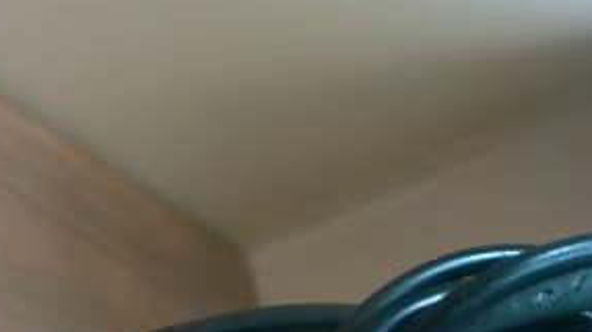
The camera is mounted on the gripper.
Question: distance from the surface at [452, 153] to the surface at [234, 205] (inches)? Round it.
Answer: About 13 in

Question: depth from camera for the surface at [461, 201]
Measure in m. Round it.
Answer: About 0.97 m

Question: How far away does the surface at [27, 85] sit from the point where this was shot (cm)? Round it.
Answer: About 69 cm

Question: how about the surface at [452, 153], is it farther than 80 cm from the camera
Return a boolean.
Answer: True

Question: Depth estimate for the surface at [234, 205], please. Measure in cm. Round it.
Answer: About 95 cm

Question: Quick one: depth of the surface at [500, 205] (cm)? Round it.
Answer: About 94 cm

